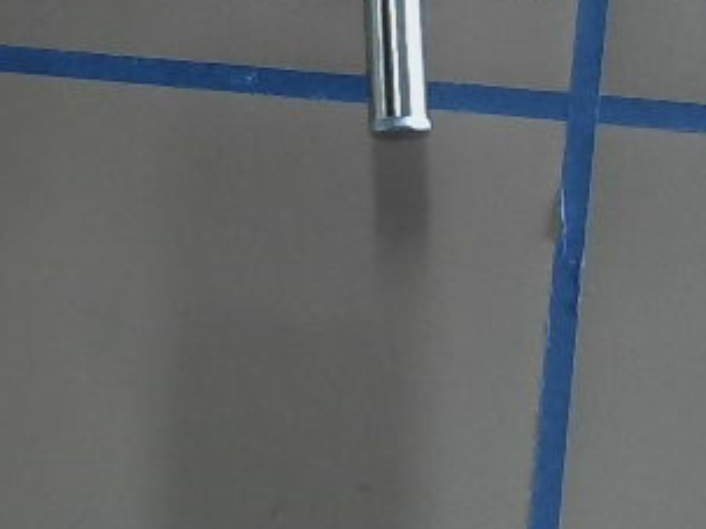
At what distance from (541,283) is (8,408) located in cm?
19.8

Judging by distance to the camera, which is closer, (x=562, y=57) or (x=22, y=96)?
(x=562, y=57)

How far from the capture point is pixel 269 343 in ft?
1.272

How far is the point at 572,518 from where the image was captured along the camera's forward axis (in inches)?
14.85

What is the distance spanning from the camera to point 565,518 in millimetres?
378

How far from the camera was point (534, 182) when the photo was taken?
373 mm

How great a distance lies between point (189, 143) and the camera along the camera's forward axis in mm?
388

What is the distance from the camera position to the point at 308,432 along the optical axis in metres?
0.387

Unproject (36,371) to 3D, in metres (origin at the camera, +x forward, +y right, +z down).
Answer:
(0.399, -0.115, 0.038)

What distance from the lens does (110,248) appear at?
39.4 centimetres

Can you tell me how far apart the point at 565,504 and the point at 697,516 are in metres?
0.044

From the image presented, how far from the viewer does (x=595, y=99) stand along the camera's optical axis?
369 mm

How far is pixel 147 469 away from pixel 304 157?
125mm

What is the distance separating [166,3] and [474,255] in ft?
0.472

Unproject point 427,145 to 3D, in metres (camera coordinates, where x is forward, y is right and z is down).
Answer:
(0.377, 0.026, -0.042)

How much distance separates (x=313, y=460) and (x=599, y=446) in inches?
3.90

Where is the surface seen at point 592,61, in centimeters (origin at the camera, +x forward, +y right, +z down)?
(36.8, 8.3, -7.0)

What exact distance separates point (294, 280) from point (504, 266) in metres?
0.074

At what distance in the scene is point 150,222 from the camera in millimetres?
391
